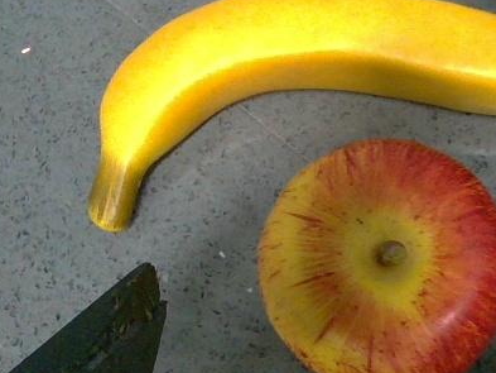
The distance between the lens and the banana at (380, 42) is 18.2 centimetres.
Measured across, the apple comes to 6.3 centimetres.
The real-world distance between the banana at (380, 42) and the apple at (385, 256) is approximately 8.9 centimetres.
